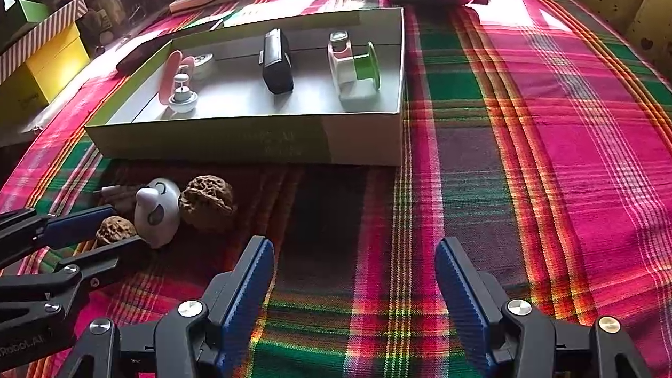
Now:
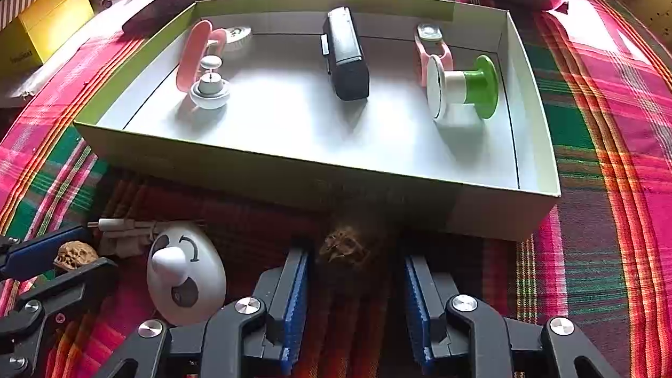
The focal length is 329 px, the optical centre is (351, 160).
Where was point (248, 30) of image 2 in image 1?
[210, 55]
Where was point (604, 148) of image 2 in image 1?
[494, 97]
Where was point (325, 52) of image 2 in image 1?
[260, 62]
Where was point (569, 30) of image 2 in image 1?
[483, 17]
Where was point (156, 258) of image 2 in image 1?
[139, 193]
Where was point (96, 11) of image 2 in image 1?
[91, 57]
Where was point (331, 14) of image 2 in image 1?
[267, 35]
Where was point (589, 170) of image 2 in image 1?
[475, 113]
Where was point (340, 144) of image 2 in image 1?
hidden
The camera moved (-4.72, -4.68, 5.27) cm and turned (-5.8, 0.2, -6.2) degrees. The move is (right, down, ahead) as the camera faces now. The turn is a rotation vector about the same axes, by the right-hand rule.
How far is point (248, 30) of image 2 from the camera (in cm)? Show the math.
Match in image 1: (210, 55)
Lens distortion: too large to triangulate
Depth ≈ 21.3 cm
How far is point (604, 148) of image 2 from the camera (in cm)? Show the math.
Match in image 1: (494, 97)
Lens distortion: too large to triangulate
Depth ≈ 15.3 cm
